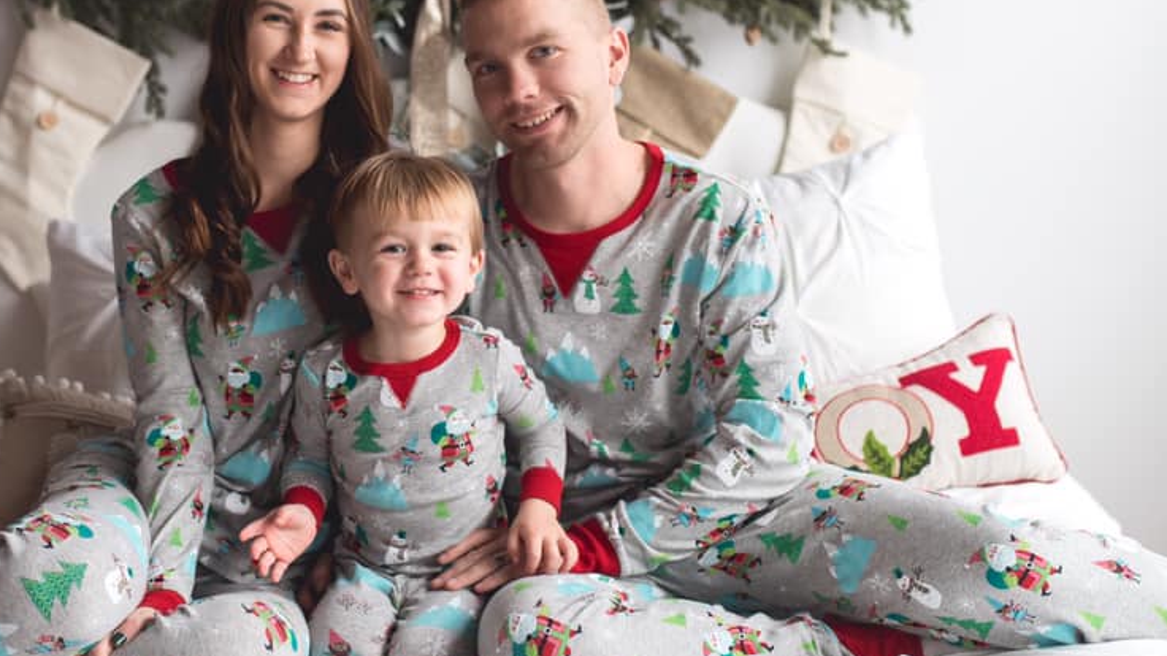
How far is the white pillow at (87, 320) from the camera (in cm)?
205.3
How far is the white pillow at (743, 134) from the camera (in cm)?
234.4
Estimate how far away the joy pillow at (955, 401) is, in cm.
190.1
